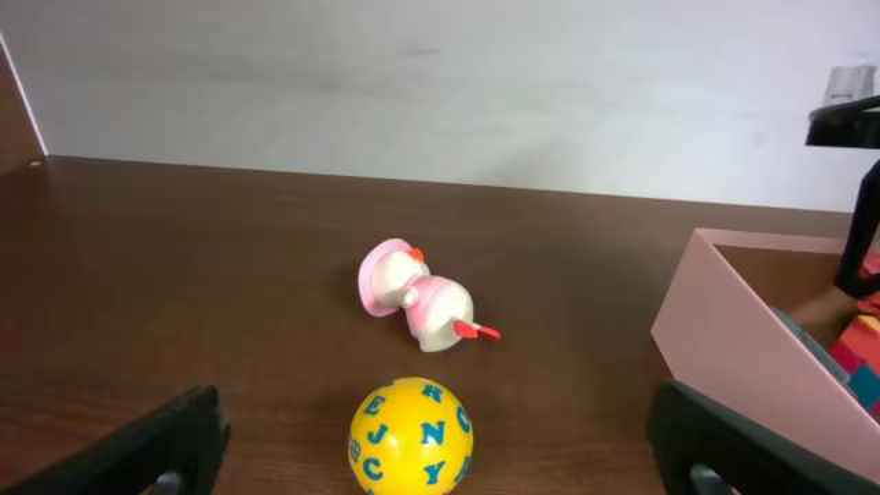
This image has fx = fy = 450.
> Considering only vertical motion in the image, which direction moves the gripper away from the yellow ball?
up
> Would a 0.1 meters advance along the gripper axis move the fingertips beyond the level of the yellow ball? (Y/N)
Y
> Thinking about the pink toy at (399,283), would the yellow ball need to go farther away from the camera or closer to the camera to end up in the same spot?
farther
